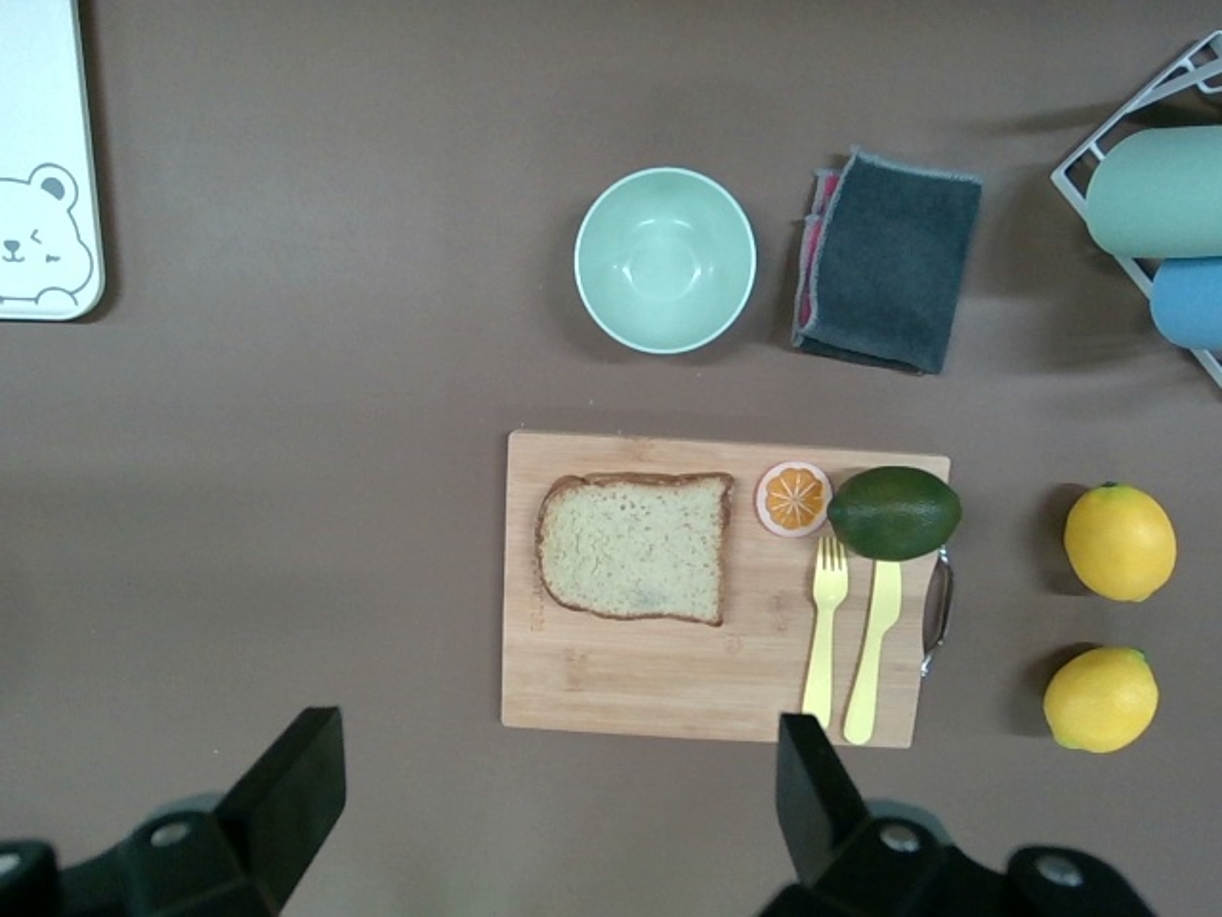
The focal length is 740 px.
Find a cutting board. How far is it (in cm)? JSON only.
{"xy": [583, 673], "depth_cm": 58.3}
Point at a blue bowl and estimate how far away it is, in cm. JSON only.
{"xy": [663, 258], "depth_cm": 52.6}
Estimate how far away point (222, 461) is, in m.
0.573
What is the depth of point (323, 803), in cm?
14.1
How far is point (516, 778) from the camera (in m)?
0.614
